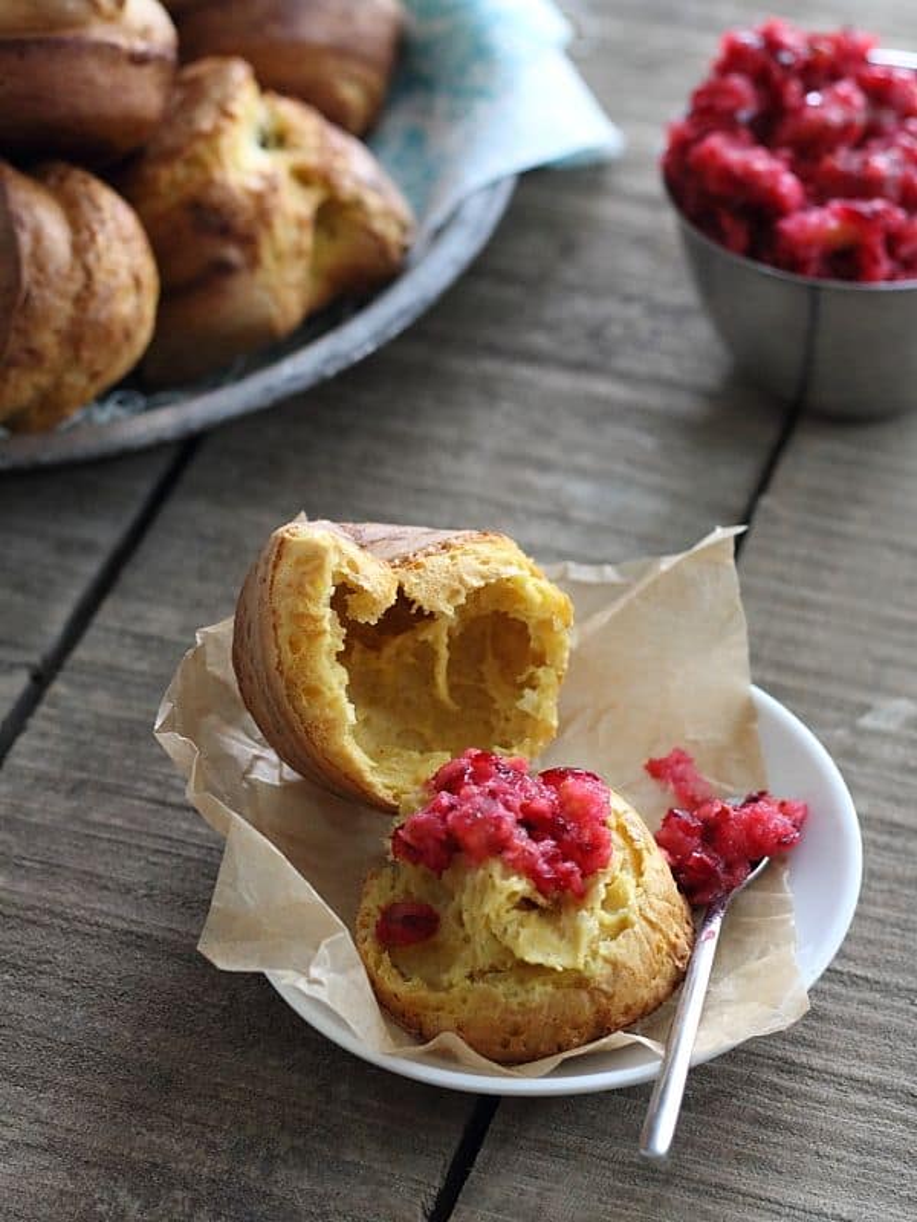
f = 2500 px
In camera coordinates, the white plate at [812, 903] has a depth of 56.8 cm.
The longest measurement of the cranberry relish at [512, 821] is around 4.4 cm.
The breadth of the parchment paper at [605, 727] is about 13.2 cm.
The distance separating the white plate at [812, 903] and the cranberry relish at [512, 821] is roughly 7.5 cm.
